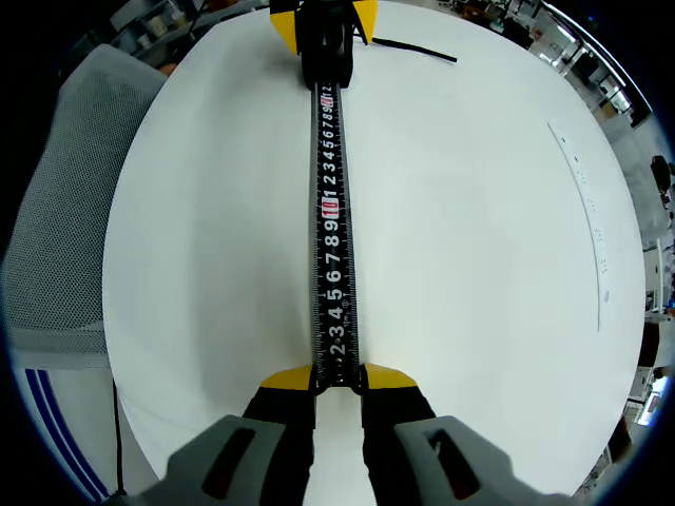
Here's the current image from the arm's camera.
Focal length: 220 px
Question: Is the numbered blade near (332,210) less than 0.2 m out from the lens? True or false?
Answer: true

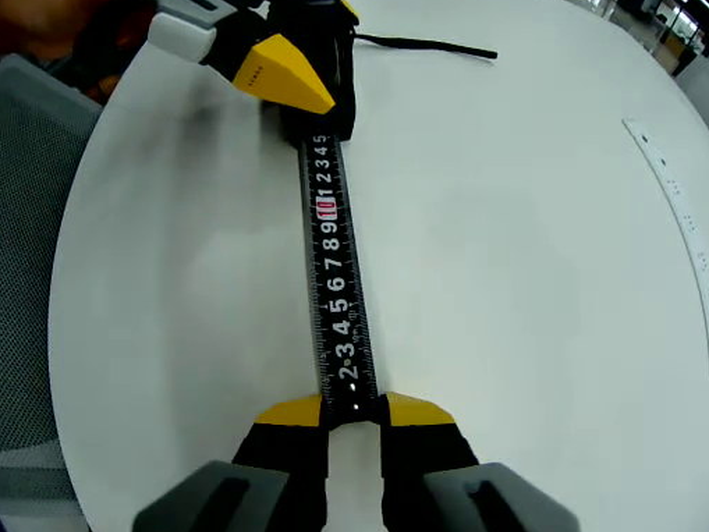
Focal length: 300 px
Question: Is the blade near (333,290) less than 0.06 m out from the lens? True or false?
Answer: false

